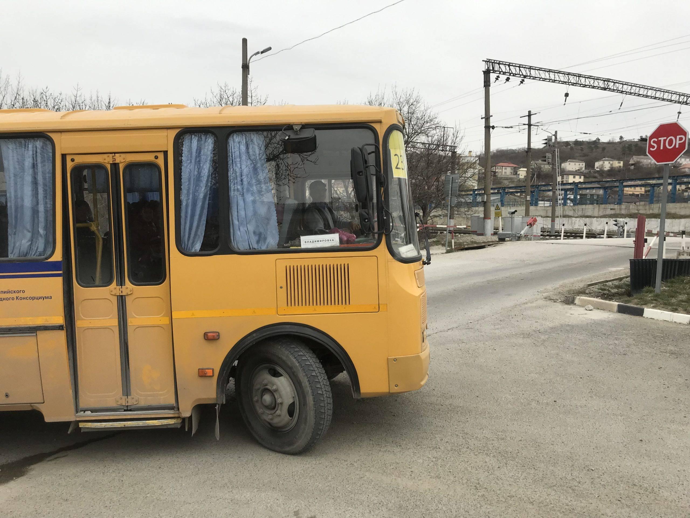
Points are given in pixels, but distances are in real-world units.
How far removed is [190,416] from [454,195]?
1933cm

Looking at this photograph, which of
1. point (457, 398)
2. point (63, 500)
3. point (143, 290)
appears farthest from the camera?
point (457, 398)

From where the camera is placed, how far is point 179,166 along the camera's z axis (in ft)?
13.4

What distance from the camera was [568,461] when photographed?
3.97 metres

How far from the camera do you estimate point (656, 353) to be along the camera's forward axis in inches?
269

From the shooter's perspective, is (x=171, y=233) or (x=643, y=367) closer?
(x=171, y=233)

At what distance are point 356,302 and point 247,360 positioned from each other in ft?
3.21

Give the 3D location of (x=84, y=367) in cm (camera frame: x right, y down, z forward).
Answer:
(-198, 82, 409)

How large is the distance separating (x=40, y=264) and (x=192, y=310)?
3.83ft

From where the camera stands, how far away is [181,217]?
4.06 meters

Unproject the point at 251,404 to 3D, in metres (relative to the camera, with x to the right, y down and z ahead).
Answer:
(-0.73, 1.14, 4.23)

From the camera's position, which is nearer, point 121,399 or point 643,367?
point 121,399

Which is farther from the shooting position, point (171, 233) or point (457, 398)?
point (457, 398)

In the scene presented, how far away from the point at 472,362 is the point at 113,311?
4277 mm

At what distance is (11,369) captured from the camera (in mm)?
4047

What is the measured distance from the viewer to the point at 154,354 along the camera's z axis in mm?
4109

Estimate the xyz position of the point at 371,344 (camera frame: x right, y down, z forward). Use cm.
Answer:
(20, 65, 407)

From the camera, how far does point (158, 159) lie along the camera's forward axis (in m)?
4.06

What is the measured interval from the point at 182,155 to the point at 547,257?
1653 cm

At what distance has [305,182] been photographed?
4.03 metres

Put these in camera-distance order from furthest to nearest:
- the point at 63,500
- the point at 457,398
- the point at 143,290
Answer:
1. the point at 457,398
2. the point at 143,290
3. the point at 63,500

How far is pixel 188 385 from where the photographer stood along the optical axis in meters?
4.10

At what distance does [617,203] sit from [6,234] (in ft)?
208
